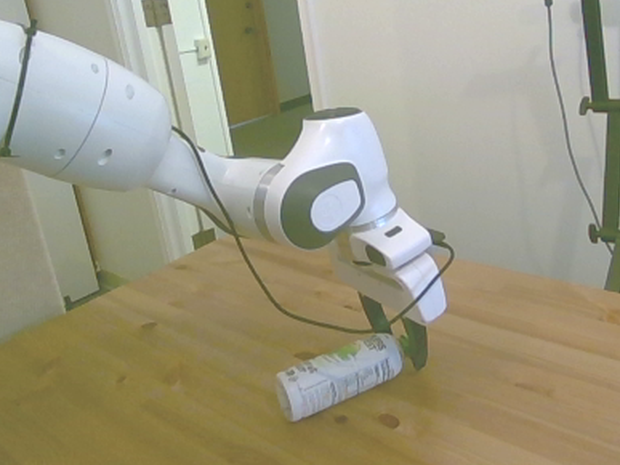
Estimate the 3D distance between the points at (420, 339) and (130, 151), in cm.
43.8
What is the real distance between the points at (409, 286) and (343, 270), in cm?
16.2
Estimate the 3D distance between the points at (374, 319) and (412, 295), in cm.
16.0
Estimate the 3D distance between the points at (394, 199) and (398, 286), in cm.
10.1
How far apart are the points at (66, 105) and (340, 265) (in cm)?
46.3
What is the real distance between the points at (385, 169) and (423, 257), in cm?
11.0
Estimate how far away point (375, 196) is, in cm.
72.9
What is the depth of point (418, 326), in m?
0.768
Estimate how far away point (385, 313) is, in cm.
85.5
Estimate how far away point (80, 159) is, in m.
0.493
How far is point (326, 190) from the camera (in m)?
0.656
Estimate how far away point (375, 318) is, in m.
0.847
